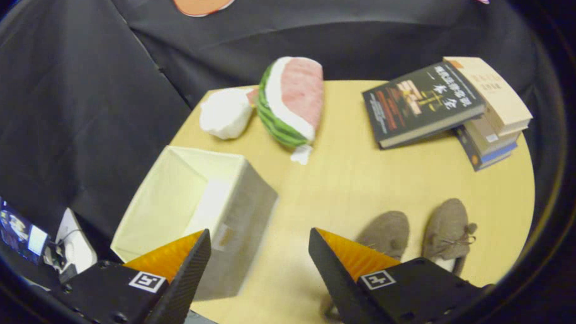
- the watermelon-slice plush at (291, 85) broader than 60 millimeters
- Yes
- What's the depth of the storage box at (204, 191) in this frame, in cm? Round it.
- ~46 centimeters
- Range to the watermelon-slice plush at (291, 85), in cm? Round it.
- ~43 centimeters
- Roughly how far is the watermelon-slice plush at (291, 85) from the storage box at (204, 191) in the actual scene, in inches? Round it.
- ~14 inches
